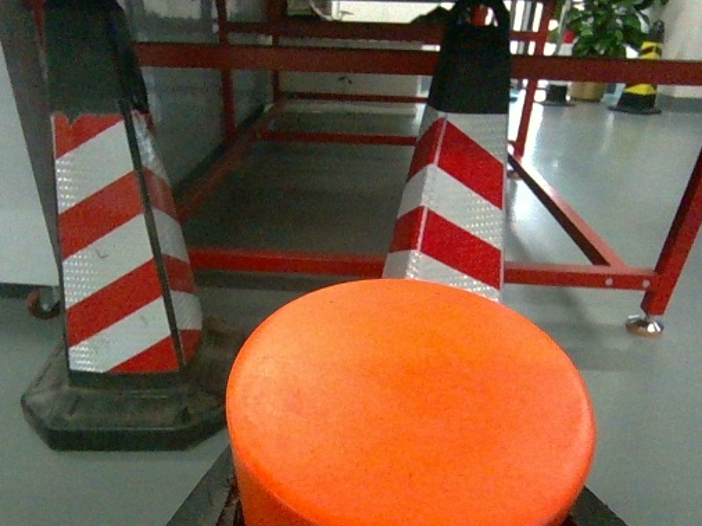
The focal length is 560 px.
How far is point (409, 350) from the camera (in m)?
0.070
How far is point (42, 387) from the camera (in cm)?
93.7
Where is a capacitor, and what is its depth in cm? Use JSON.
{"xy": [412, 411], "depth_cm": 6.5}
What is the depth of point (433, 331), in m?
0.072
